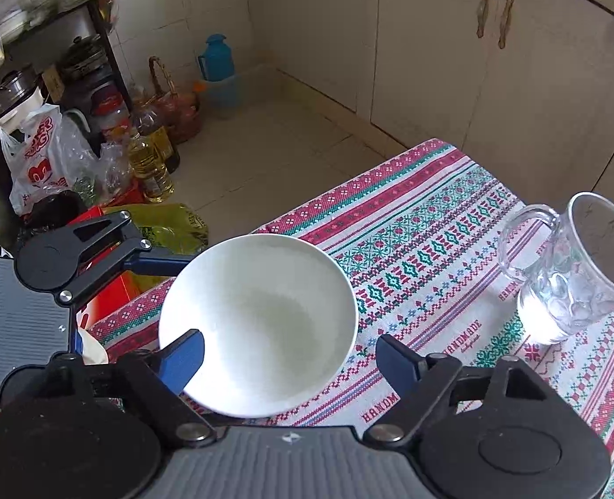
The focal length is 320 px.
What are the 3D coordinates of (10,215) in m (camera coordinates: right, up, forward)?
(-1.052, 0.137, 0.810)

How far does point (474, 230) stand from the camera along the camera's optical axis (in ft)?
0.882

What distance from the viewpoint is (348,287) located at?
180 millimetres

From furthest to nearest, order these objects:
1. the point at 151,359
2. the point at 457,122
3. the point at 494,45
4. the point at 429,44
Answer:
the point at 457,122 > the point at 429,44 > the point at 494,45 > the point at 151,359

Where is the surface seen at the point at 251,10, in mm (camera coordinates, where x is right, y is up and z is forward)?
(-253, 1169, 1277)

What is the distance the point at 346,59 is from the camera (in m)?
1.023

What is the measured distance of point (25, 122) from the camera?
66.3cm

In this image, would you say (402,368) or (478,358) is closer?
(402,368)

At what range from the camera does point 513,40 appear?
1.684 feet

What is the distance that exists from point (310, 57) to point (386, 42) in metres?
0.439

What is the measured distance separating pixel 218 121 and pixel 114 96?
48.5cm

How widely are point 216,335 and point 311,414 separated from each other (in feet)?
0.255

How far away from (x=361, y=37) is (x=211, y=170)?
719mm

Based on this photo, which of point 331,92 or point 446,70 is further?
point 331,92

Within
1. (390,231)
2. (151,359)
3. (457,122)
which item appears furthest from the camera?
(457,122)

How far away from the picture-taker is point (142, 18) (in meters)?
1.032

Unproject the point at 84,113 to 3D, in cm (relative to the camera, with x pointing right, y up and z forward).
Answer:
(-89.0, 56.4, 101.9)

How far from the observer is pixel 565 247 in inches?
6.09

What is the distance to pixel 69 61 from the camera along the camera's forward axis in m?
0.859

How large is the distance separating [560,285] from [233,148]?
124.4cm

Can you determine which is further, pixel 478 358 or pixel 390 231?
pixel 390 231

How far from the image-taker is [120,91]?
0.987 meters

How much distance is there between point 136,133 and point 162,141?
0.478ft
